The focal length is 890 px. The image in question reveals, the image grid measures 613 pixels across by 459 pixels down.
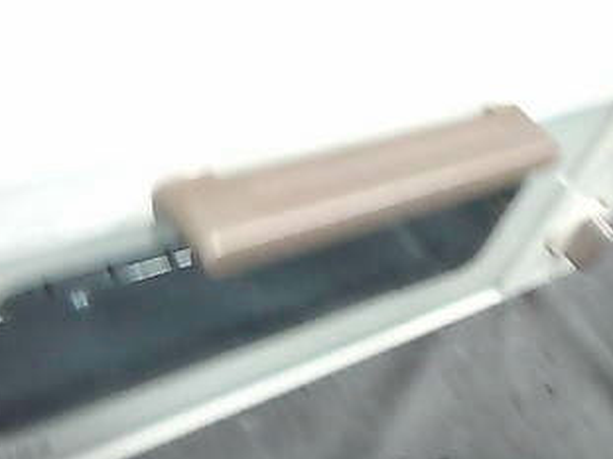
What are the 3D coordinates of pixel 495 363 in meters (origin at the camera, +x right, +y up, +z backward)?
(0.102, -0.073, -0.476)

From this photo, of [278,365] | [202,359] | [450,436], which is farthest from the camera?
[450,436]

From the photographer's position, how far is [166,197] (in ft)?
0.796

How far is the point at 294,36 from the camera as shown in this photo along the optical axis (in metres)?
0.276

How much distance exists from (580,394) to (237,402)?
200mm

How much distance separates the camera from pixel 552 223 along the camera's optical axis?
0.435 metres

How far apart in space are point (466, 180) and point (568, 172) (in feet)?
0.463

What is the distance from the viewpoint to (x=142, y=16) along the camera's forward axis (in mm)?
263

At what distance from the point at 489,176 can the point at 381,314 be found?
144mm

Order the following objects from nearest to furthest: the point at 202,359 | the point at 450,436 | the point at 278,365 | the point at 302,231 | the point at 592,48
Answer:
the point at 302,231, the point at 592,48, the point at 202,359, the point at 278,365, the point at 450,436

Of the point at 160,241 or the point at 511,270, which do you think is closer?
the point at 160,241

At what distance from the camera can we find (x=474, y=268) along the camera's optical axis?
0.438m

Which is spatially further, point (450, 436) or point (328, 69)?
point (450, 436)

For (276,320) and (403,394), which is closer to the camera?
(276,320)

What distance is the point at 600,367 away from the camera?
493 millimetres

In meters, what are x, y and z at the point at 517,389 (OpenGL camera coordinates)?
(0.113, -0.086, -0.469)

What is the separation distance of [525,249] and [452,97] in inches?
7.04

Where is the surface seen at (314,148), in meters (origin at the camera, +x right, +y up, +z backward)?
(0.002, 0.024, -0.265)

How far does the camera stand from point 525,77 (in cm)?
30.5

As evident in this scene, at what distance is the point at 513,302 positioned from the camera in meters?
0.510

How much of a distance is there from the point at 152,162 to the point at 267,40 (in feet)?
0.194

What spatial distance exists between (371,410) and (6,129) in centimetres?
26.2

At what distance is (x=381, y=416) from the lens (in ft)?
1.432
